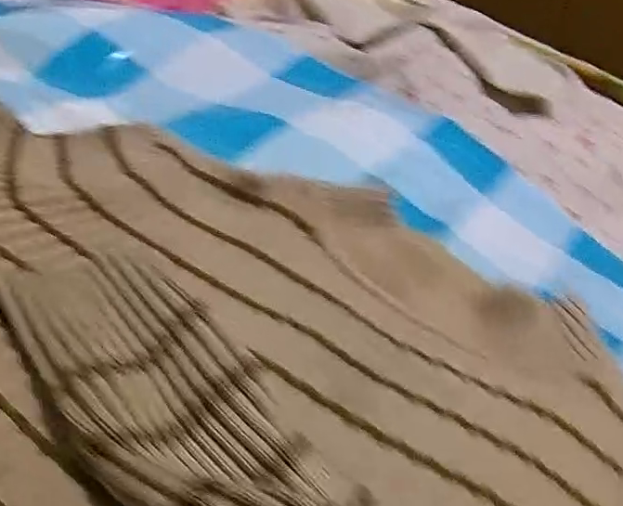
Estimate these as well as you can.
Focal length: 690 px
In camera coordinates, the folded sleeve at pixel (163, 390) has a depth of 20.0 centimeters.
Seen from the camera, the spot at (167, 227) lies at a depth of 30.0 centimeters.
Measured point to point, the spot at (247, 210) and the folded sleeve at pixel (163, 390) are 13.7 centimeters apart.
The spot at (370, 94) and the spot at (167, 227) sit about 20.9 centimeters from each other.
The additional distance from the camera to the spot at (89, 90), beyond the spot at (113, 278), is 17.4 centimeters.
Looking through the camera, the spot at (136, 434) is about 18.4 centimeters away.
